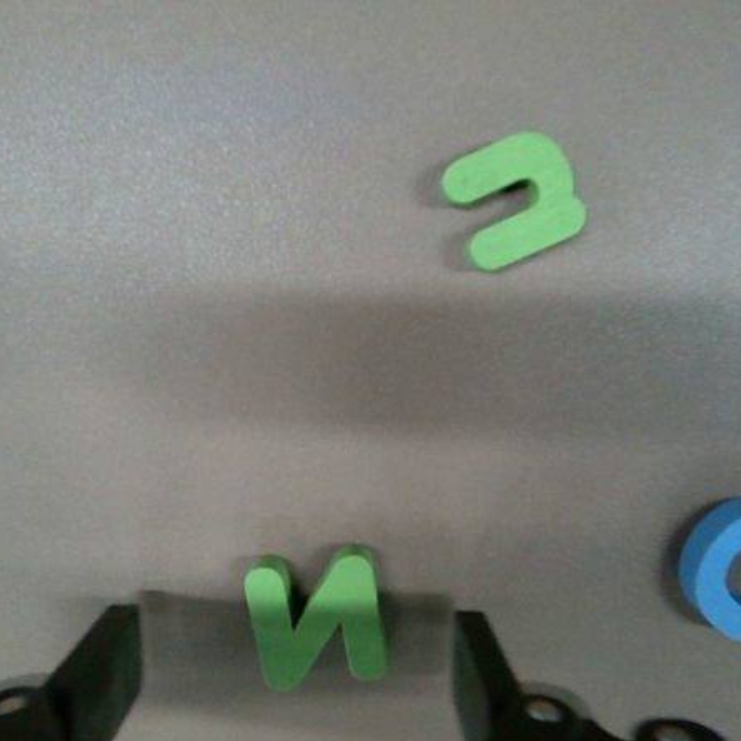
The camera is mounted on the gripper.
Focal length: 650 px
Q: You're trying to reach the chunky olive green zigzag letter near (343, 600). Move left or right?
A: right
